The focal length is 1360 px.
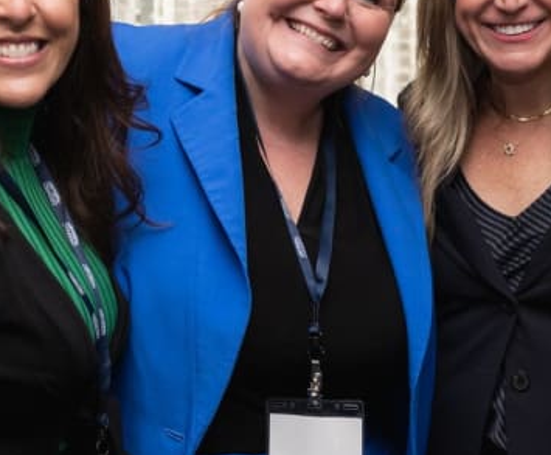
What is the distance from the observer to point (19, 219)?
165cm

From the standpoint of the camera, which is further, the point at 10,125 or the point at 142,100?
the point at 142,100

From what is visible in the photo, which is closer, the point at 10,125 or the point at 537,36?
the point at 10,125

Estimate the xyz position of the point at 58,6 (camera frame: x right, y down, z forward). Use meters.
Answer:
(-0.27, -0.27, 1.70)

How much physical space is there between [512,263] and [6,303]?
2.90 feet

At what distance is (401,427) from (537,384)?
22 centimetres

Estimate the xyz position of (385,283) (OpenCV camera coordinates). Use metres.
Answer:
(0.17, 0.08, 2.06)

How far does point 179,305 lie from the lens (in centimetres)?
191

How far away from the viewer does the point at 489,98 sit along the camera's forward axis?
2377 millimetres

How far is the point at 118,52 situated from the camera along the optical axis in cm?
213

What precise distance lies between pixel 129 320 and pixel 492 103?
2.68 ft

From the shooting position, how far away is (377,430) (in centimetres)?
211

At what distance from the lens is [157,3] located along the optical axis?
5.30 metres

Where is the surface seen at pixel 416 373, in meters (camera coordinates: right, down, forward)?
(0.21, 0.22, 2.02)

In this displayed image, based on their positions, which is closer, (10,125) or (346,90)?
(10,125)

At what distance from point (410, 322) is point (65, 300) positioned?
595mm

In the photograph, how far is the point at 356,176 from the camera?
217cm

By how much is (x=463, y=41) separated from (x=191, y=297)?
0.76 metres

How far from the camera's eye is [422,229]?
2.13 meters

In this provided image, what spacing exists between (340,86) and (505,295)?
0.42 metres

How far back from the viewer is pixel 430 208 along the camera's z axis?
2.23 m
